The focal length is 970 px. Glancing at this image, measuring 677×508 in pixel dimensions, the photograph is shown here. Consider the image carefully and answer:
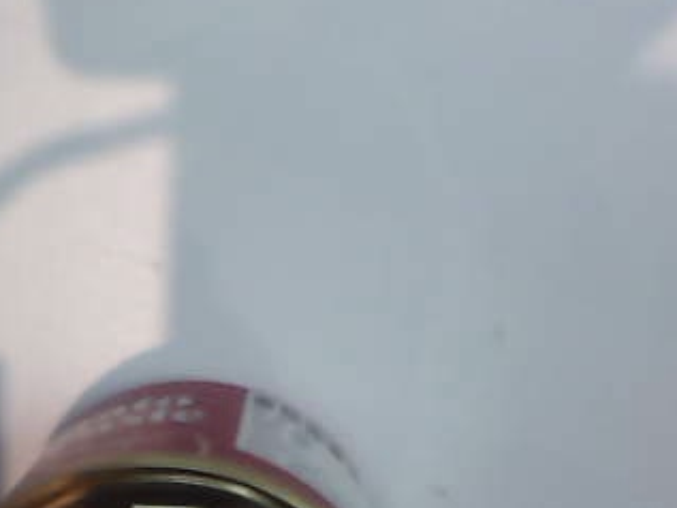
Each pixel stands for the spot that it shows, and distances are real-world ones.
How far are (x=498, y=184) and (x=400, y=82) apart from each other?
19mm

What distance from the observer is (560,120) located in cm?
12.9

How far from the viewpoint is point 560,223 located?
13.1 cm

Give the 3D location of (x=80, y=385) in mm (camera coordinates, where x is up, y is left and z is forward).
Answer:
(-18, 36, 132)

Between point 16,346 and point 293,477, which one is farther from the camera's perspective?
point 16,346

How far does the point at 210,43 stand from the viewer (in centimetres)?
12.6

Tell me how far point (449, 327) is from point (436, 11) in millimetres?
42

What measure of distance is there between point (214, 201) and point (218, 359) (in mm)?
22

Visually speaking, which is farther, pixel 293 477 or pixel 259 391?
pixel 259 391

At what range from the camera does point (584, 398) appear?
134 millimetres

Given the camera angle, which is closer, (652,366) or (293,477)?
(293,477)

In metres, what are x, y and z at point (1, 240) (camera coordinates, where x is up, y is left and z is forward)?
(0.002, 0.046, 0.129)

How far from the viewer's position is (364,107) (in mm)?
128

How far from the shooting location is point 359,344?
0.132 m

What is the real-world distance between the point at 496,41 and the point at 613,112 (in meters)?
0.018

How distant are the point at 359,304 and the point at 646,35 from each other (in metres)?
0.050

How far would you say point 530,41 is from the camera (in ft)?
0.418

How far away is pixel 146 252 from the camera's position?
0.425ft

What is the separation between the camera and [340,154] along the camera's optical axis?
129mm

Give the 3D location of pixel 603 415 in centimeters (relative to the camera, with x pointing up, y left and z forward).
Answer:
(-2.2, -3.5, 13.4)

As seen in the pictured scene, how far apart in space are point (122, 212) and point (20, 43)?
0.026 metres
